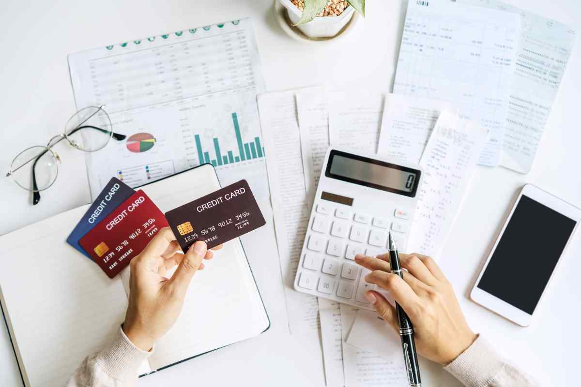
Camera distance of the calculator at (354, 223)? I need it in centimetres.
about 59.4 cm
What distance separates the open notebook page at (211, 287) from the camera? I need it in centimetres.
about 58.3 cm
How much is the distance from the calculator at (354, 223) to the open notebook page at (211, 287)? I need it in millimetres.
about 168 mm
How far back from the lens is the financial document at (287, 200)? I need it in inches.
about 24.2 in
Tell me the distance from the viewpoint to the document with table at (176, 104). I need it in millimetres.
about 616 mm
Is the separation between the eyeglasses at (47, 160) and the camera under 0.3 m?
no
